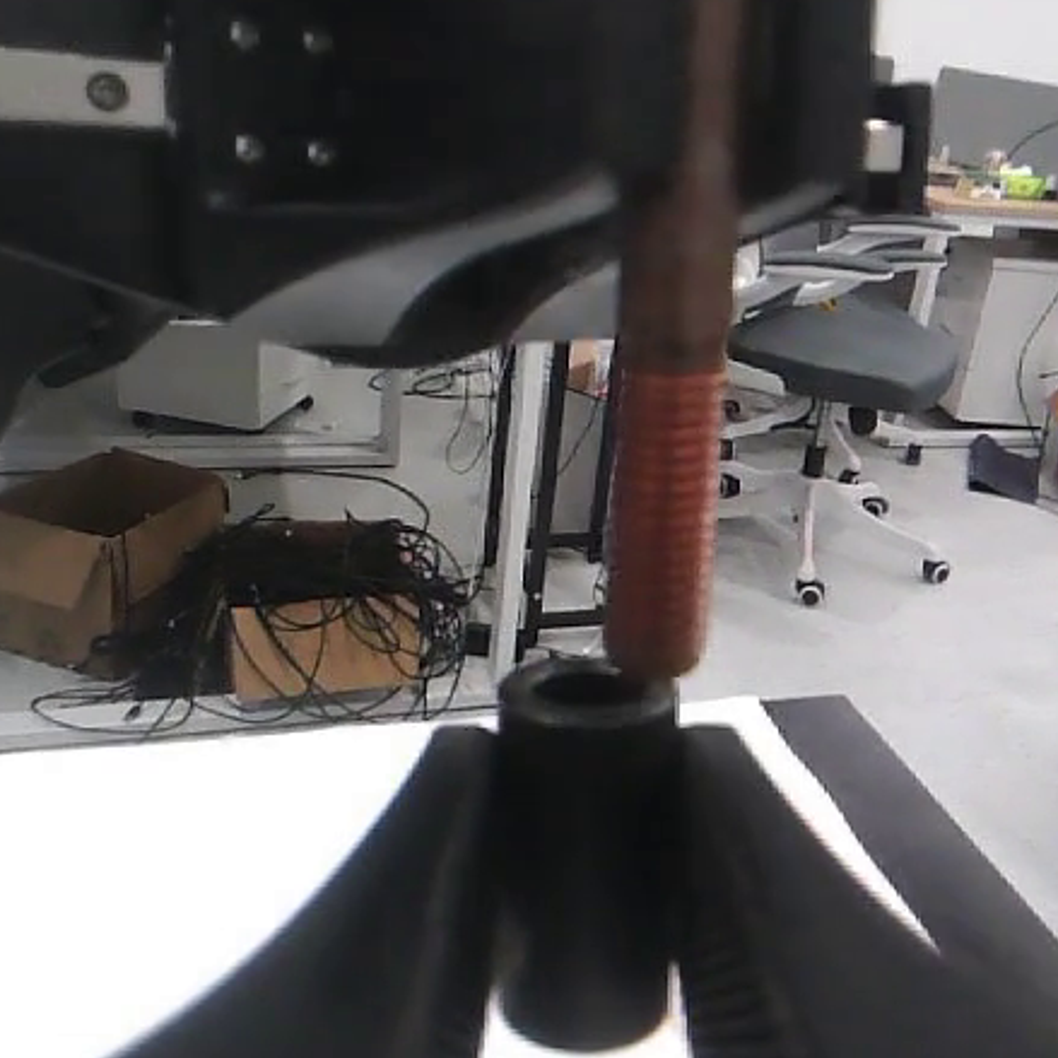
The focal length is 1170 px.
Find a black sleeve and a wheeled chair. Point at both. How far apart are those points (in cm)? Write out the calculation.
Black sleeve: at (584, 856), depth ~ 10.4 cm
Wheeled chair: at (839, 348), depth ~ 265.6 cm
Difference in the image plane ~ 67.2 cm
Depth difference = 265.6 - 10.4 = 255.2 cm
Distance = sqrt(difference in the image plane**2 + depth difference**2) = sqrt(67.2**2 + 255.2**2) = 263.9 cm
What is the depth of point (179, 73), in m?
0.129
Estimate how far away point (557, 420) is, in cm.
221.3
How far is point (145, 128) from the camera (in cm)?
13.7
